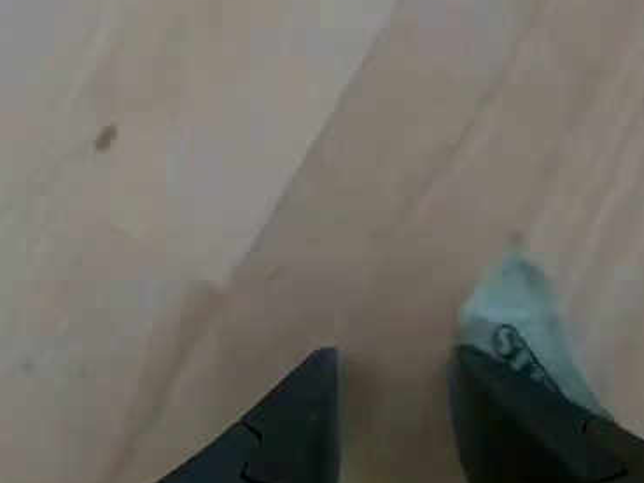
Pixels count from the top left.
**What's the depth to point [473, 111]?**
Along the camera's viewing axis, point [473, 111] is 11.3 cm out.

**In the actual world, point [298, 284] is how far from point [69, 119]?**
The segment joining point [298, 284] and point [69, 119] has a length of 5.4 cm.

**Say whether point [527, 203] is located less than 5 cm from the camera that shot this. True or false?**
False

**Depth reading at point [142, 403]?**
From the viewpoint of this photo, point [142, 403] is 10.1 cm away.

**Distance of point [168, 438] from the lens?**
From the viewpoint of this photo, point [168, 438] is 10.0 cm away.

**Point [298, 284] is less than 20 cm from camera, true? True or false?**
True

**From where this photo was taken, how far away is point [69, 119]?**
The distance between the lens and point [69, 119] is 11.1 cm.

